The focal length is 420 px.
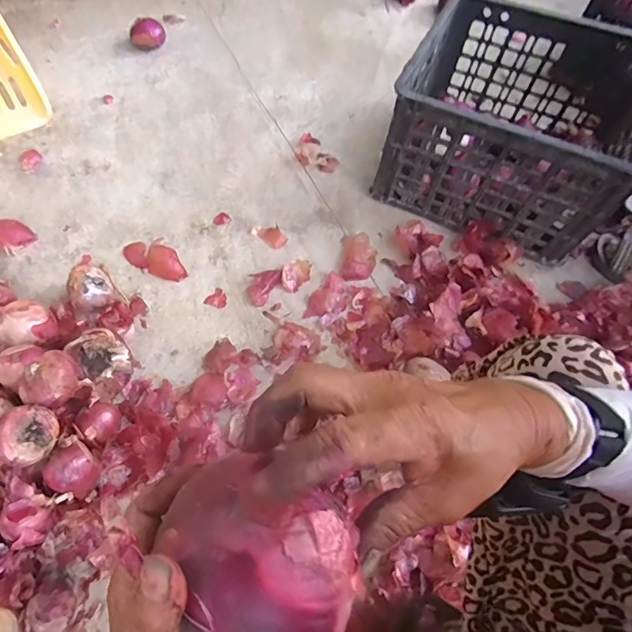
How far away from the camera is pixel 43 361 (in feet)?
2.02

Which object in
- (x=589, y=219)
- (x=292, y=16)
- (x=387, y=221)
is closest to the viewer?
(x=589, y=219)

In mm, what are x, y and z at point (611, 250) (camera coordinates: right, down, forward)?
(568, -121, 914)

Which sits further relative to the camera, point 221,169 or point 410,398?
point 221,169

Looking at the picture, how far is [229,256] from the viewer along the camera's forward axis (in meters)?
0.90

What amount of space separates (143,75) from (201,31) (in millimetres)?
226

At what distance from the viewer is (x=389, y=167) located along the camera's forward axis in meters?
0.93

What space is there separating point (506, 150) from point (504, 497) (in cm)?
69.3

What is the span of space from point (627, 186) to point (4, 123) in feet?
4.36

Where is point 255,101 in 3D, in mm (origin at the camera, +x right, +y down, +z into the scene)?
(-166, -545, 1113)

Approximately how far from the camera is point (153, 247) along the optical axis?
2.876 feet

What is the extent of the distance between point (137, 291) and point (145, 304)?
36 millimetres

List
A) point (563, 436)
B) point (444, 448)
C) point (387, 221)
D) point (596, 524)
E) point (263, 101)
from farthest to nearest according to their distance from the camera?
1. point (263, 101)
2. point (387, 221)
3. point (596, 524)
4. point (563, 436)
5. point (444, 448)

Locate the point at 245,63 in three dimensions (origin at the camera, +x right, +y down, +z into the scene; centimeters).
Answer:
(-20.2, -67.3, 117.0)

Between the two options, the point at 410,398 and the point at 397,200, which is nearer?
the point at 410,398

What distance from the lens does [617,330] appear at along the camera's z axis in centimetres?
86.1

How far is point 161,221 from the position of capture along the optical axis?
3.026ft

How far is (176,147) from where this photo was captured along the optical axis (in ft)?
3.36

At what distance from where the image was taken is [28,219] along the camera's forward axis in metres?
0.89

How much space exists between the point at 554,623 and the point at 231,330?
63.3 centimetres

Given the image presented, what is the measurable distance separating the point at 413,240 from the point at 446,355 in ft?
0.92

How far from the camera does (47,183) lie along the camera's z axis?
36.88 inches

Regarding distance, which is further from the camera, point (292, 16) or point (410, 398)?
point (292, 16)
